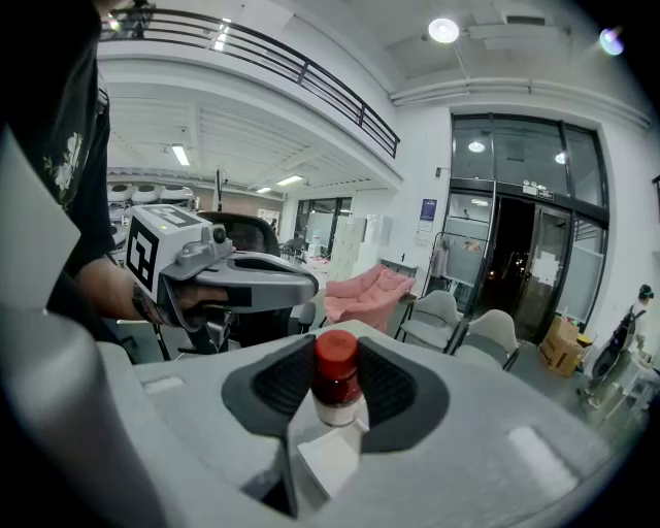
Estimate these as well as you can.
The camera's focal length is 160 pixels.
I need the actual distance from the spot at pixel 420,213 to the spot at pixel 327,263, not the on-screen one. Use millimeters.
~2902 mm
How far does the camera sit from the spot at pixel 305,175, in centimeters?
414.0 cm or so.
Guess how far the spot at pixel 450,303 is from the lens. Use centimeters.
It's roughly 132.6 cm from the lens.
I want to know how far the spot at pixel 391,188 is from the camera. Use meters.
Roughly 3.331 m from the viewpoint.
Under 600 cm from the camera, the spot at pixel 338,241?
yes
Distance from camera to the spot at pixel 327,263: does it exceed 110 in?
yes
